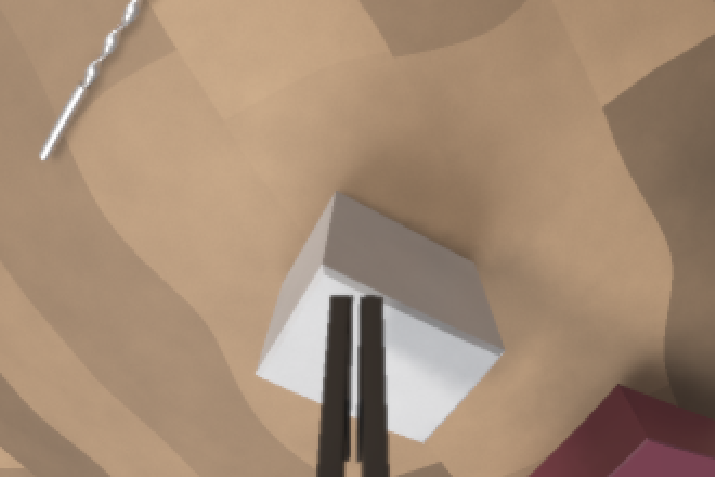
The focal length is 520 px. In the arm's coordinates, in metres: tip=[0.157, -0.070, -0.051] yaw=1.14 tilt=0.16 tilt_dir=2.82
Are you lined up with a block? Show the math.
Block: pixel (419, 315)
Where the gripper would land: (358, 288)
Gap right in the picture ≈ 0.015 m
Gap up in the picture ≈ -0.008 m
Picture right, in the arm's axes = (cos(yaw), sin(yaw)) = (cos(1.14), sin(1.14)) = (0.418, 0.909)
Picture up, in the arm's axes = (-sin(yaw), cos(yaw)) = (-0.909, 0.418)
Move = gap right × picture right + gap up × picture up = 0.015 × (0.418, 0.909) + (-0.008) × (-0.909, 0.418) = (0.014, 0.010) m
New position = tip + move = (0.157, -0.070) + (0.014, 0.010) = (0.171, -0.060) m
Length of the move = √(0.014² + 0.010²) = 0.017 m
Lined up (within 0.02 m)? 0.017 < 0.02, so yes
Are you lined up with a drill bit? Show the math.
Drill bit: pixel (92, 74)
Where the gripper would land: (358, 288)
Gap right in the picture ≈ -0.088 m
Gap up in the picture ≈ 0.042 m
Picture right, in the arm's axes = (cos(yaw), sin(yaw)) = (cos(1.14), sin(1.14)) = (0.418, 0.909)
Picture up, in the arm's axes = (-sin(yaw), cos(yaw)) = (-0.909, 0.418)
Move = gap right × picture right + gap up × picture up = -0.088 × (0.418, 0.909) + 0.042 × (-0.909, 0.418) = (-0.075, -0.062) m
New position = tip + move = (0.157, -0.070) + (-0.075, -0.062) = (0.082, -0.132) m
Length of the move = √((-0.075)² + (-0.062)²) = 0.097 m
Lined up (within 0.02 m)? 0.097 ≥ 0.02, so no
